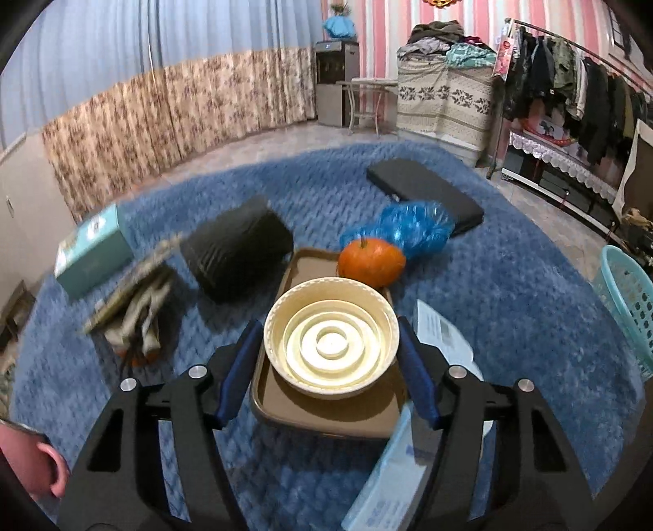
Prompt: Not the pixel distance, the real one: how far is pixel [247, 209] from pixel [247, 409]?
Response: 13.6 cm

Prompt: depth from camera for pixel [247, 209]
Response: 17.4 cm

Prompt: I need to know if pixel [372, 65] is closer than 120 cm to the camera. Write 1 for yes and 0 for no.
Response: 0

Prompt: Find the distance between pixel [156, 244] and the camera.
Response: 25.0 cm

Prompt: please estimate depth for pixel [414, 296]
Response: 18.9 cm

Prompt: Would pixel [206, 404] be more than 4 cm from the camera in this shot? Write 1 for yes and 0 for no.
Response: 1

